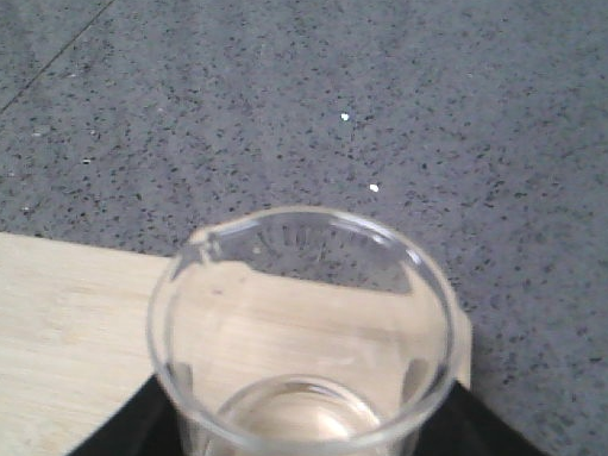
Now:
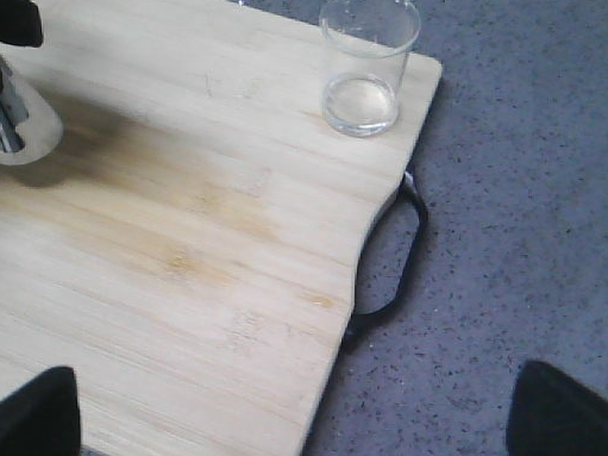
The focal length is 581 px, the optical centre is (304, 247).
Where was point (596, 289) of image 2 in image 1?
out of view
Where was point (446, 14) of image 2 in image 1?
[436, 191]
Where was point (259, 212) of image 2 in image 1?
out of view
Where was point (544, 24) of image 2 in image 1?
out of view
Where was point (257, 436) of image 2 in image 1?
out of view
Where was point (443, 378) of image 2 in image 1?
out of view
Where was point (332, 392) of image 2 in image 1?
out of view
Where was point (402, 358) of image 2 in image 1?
out of view
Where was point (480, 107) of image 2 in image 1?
[563, 385]
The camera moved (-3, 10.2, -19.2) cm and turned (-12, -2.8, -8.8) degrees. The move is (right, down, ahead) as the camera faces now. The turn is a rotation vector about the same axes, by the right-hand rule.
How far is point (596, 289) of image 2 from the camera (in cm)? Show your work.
Match in image 1: out of view, so can't triangulate
Depth by eye ≈ 30.0 cm
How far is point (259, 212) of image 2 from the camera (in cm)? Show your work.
Match in image 1: out of view, so can't triangulate
Depth by eye ≈ 29.8 cm
